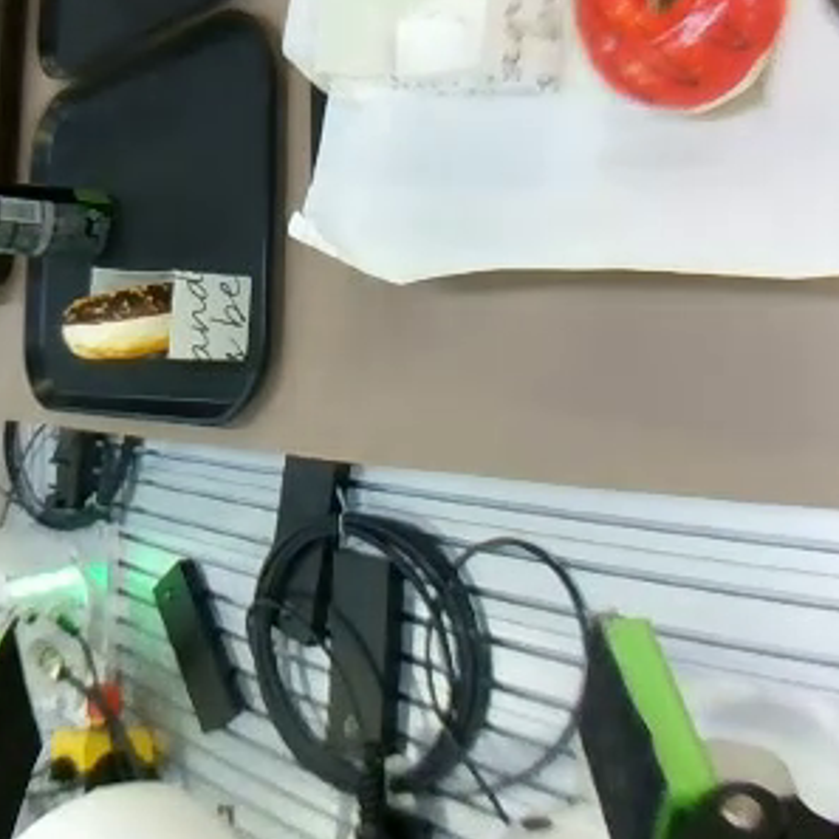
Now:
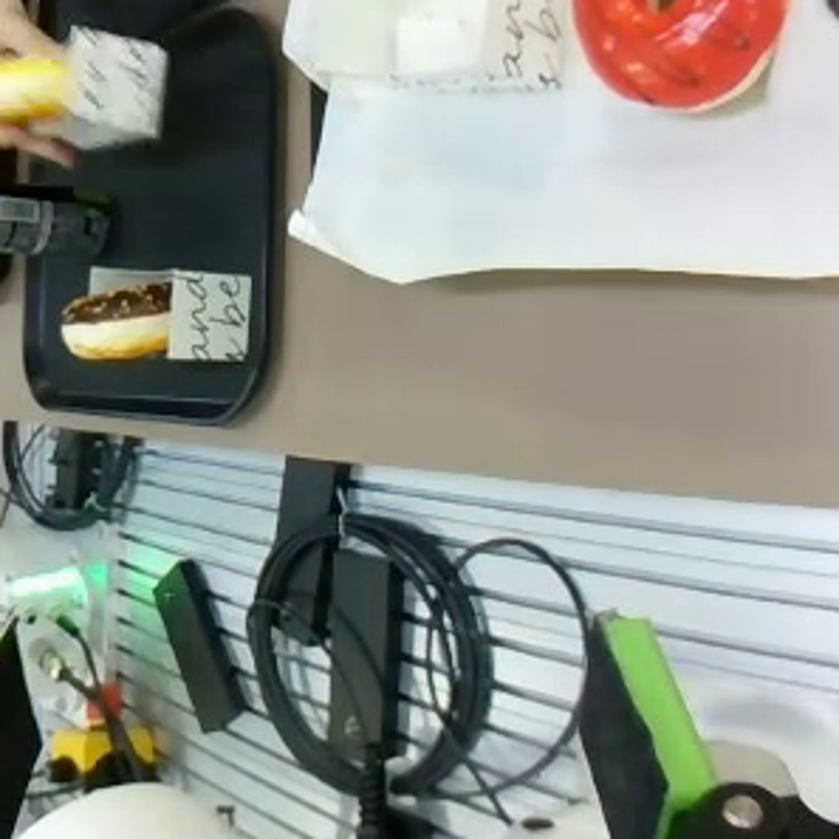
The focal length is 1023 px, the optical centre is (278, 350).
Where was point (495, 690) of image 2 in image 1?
[494, 690]
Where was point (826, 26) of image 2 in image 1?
[826, 27]
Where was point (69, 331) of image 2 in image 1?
[70, 332]
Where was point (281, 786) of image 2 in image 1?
[280, 785]
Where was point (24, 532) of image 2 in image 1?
[24, 532]
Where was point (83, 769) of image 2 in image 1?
[83, 768]
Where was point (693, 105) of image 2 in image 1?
[692, 106]
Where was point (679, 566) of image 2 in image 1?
[678, 566]
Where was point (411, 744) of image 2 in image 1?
[410, 743]
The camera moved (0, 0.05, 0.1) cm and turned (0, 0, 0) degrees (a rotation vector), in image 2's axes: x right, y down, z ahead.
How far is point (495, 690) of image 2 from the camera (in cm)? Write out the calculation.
Same point in image 1: (494, 690)
Lens distortion: too large to triangulate
Depth: about 65.2 cm
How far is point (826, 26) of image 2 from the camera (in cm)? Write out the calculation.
Same point in image 1: (826, 27)
Lens distortion: too large to triangulate
Depth: about 30.6 cm
